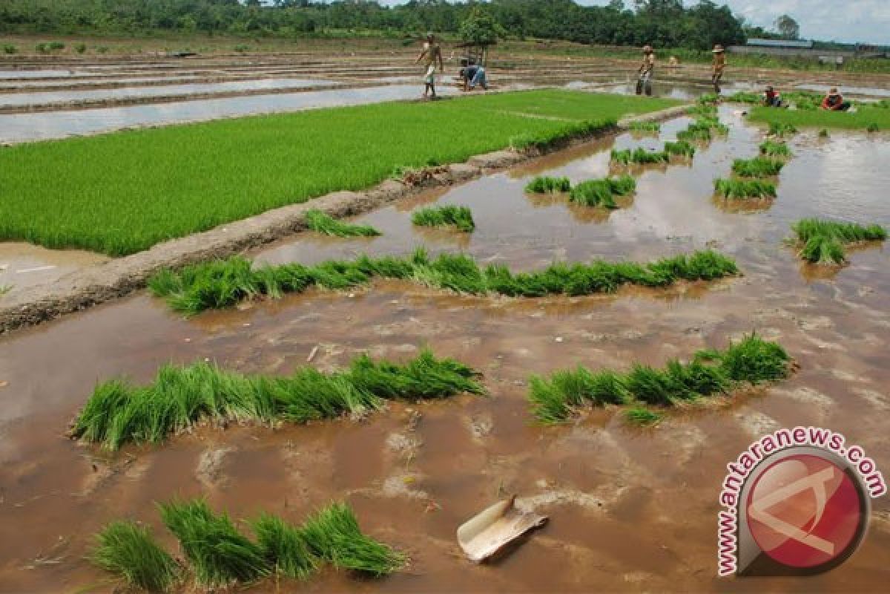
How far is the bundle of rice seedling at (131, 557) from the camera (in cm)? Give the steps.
Opposite edges: (99, 532), (176, 581)
Real span: about 32.1 cm
Span in the image = sqrt((176 - 99)^2 + (581 - 532)^2) = 91 px
Focal length: about 670 px
Depth = focal length * real span / span in the image = 670 * 32.1 / 91 = 236.3 cm
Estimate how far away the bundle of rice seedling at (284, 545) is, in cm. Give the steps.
Opposite edges: (263, 515), (302, 576)
Real span: about 25.9 cm
Span in the image = sqrt((302 - 263)^2 + (576 - 515)^2) = 72 px
Depth = focal length * real span / span in the image = 670 * 25.9 / 72 = 241.0 cm
